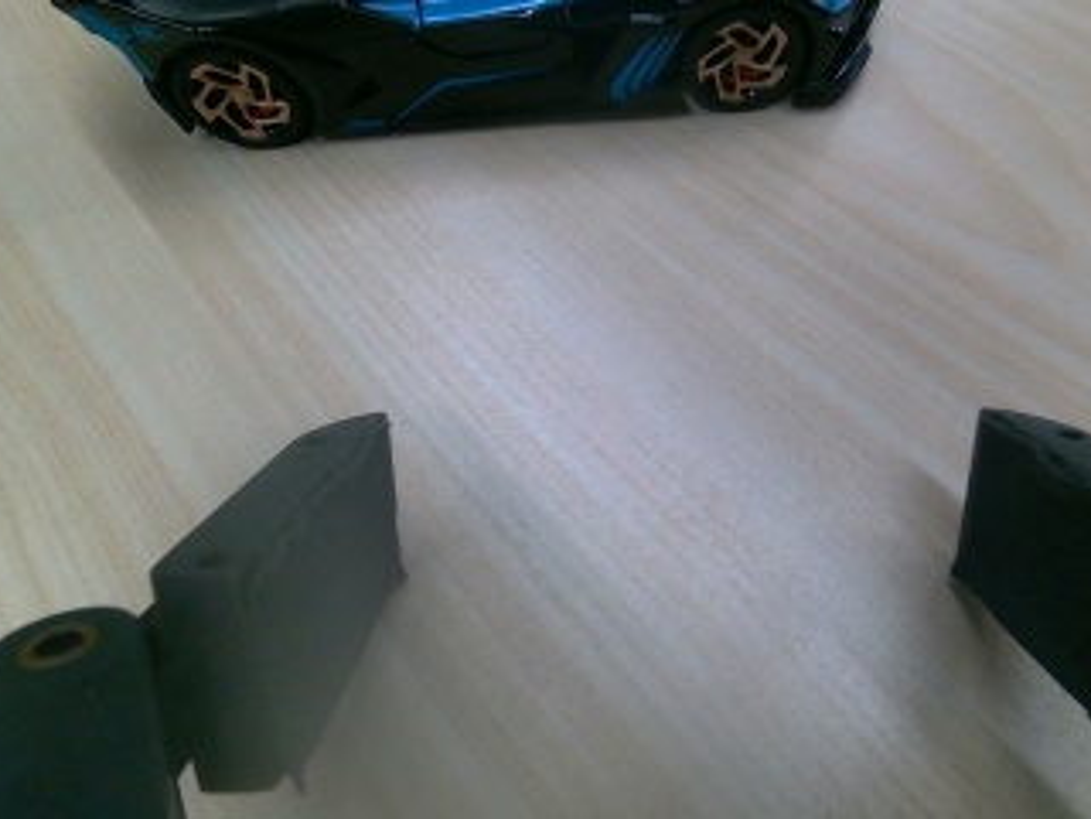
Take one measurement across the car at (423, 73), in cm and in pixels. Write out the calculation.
Real size: about 12.9 cm
Opposite edges: (141, 73), (857, 73)
Apparent size = 857 - 141 = 716 px
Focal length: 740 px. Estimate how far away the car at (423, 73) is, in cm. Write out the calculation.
Depth = focal length * real size / apparent size = 740 * 12.9 / 716 = 13.3 cm
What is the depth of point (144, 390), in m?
0.12
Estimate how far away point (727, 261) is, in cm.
12.7
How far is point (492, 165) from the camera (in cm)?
13.9
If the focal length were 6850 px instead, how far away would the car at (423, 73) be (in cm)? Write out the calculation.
Depth = focal length * real size / apparent size = 6850 * 12.9 / 716 = 123.4 cm
